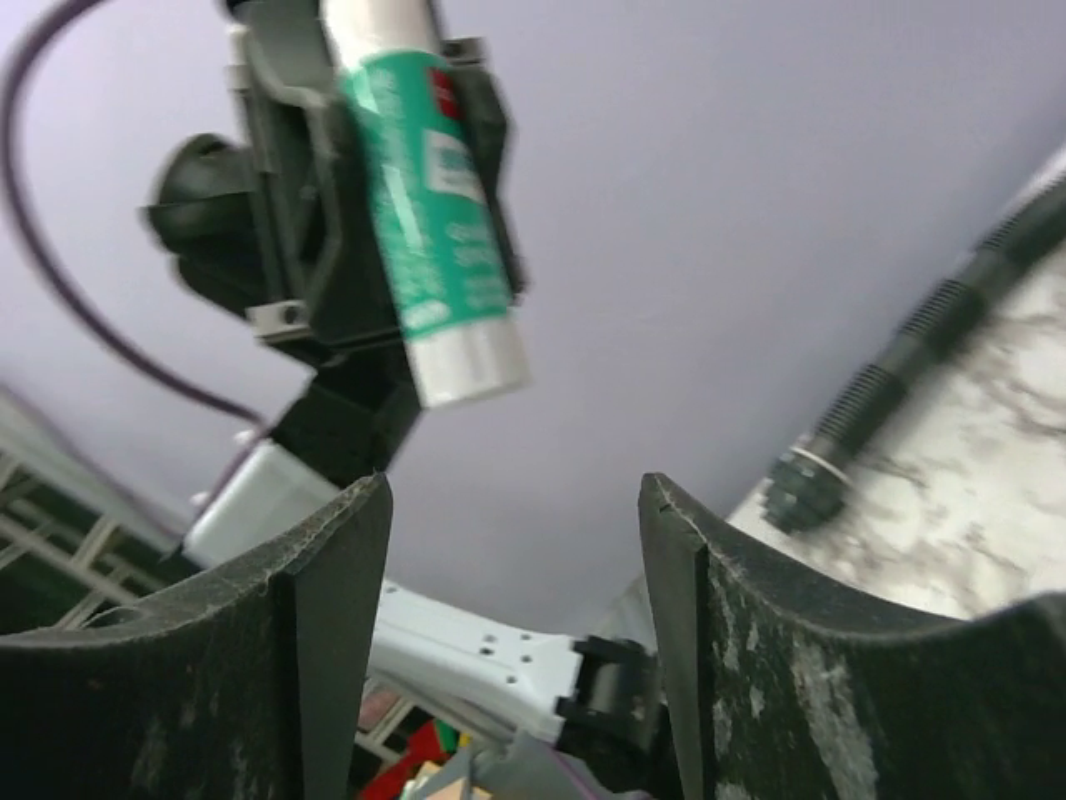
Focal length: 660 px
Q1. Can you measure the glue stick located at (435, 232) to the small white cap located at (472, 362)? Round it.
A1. Around 2 centimeters.

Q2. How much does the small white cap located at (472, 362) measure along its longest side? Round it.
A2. Around 2 centimeters.

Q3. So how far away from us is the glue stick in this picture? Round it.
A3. Around 10 centimeters.

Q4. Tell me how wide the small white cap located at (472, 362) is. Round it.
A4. Around 1 centimeter.

